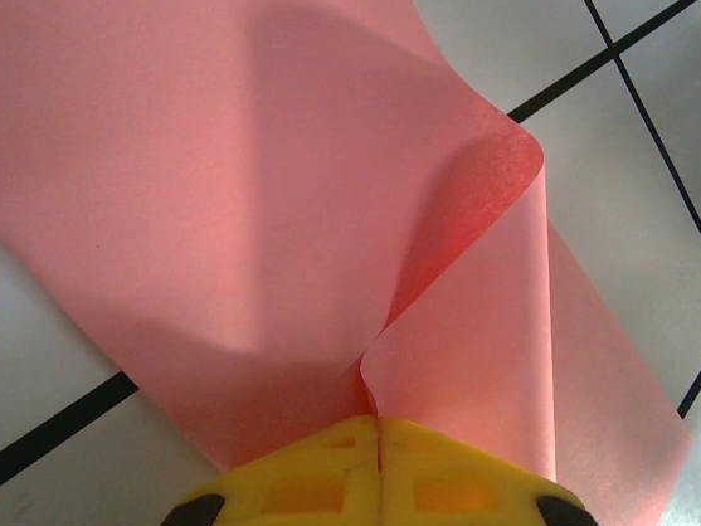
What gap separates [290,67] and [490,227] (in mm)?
57

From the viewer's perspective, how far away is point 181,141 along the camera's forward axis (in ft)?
0.289

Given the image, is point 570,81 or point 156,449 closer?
point 156,449

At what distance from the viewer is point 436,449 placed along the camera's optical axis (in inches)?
3.02

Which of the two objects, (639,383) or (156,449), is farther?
(639,383)

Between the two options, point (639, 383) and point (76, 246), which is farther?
point (639, 383)

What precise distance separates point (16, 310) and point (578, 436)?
4.77 inches

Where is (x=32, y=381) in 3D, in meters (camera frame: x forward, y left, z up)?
(0.073, 0.046, -0.017)

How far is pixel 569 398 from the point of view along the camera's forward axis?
0.122 metres

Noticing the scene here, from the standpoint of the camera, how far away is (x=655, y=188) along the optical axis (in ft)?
0.508

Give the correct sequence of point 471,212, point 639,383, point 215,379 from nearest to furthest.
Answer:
point 215,379
point 471,212
point 639,383

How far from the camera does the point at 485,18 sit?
0.424 ft

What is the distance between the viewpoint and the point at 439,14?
0.122 m

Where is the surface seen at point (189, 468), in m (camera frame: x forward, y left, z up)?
(0.081, 0.026, -0.033)

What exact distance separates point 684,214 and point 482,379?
10.6 cm

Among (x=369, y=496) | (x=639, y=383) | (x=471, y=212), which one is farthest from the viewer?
(x=639, y=383)

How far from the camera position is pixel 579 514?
6.0cm

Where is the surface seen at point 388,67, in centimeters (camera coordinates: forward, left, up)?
(11.1, -0.8, 4.4)

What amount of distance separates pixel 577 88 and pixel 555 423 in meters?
0.095

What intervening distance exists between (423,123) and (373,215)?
2.6 centimetres

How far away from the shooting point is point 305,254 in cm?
9.4

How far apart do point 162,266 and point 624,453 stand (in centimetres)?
12.4

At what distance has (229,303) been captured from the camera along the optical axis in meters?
0.088
